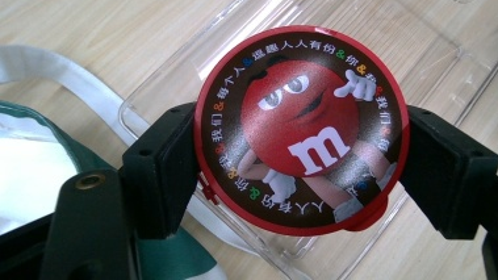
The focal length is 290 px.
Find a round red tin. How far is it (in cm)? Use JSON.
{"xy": [301, 128], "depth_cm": 7.7}
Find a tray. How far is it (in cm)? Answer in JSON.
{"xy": [421, 9], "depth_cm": 28.5}
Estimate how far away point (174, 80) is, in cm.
25.1
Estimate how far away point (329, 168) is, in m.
0.076
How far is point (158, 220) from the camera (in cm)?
7.0
